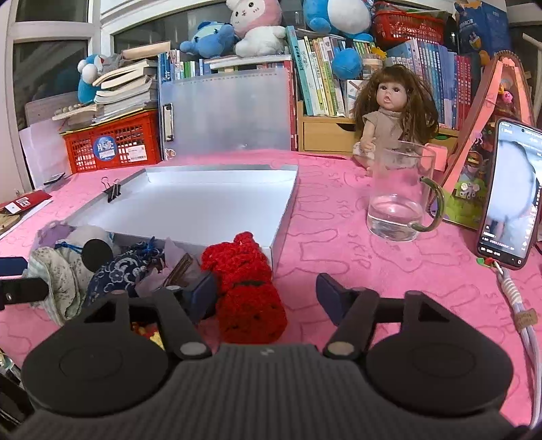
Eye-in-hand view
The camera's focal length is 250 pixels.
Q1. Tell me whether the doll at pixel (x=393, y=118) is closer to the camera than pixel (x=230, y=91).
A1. Yep.

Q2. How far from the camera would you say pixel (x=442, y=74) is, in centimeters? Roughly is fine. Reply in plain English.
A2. Pixel (x=442, y=74) has a depth from the camera of 47 cm.

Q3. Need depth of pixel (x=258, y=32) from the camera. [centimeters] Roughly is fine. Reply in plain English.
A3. Pixel (x=258, y=32) sits 54 cm from the camera.

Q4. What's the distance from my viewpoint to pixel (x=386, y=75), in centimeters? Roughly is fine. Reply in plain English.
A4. From the viewpoint of this photo, pixel (x=386, y=75) is 42 cm away.

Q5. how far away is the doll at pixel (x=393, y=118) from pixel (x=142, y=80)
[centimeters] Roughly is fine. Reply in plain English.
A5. The distance from pixel (x=142, y=80) to the doll at pixel (x=393, y=118) is 60 cm.

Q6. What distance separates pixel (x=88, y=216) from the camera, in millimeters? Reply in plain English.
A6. The z-distance from the camera to pixel (x=88, y=216) is 315 mm.

